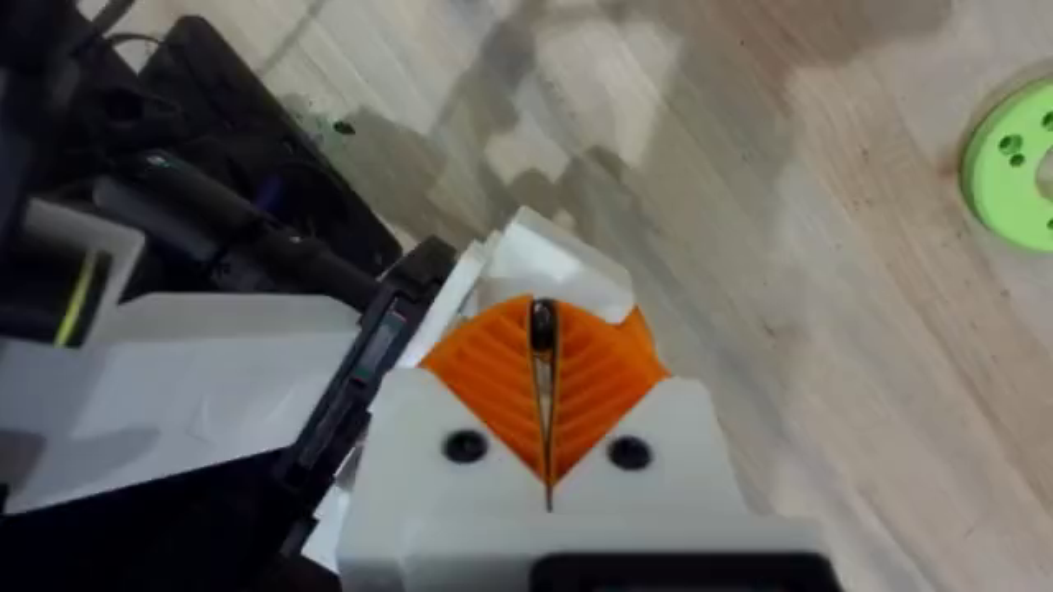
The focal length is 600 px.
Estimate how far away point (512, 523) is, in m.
0.094
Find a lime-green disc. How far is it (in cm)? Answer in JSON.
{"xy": [1011, 142], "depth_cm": 29.8}
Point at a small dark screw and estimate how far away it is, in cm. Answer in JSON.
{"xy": [627, 451], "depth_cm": 11.9}
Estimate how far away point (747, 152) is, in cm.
34.0
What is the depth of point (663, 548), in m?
0.090
